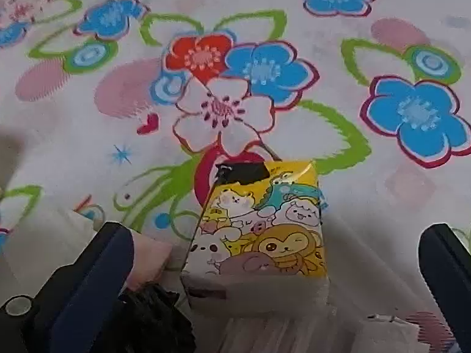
> Before I do anything, I need to know how wide the yellow cartoon tissue pack @ (x=261, y=231) is. Spell it out.
two inches
